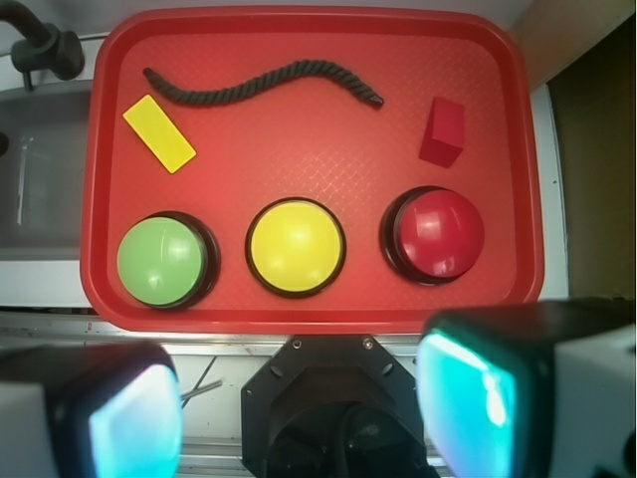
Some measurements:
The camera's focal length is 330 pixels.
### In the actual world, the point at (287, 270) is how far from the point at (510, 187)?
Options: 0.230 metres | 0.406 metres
0.230 metres

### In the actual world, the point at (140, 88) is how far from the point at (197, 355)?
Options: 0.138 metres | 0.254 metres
0.254 metres

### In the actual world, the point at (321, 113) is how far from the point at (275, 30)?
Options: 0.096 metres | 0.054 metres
0.096 metres

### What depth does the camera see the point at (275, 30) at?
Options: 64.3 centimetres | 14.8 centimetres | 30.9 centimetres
30.9 centimetres

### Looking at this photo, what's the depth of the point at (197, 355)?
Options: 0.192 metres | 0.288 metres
0.288 metres

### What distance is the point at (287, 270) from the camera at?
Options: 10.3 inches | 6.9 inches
10.3 inches

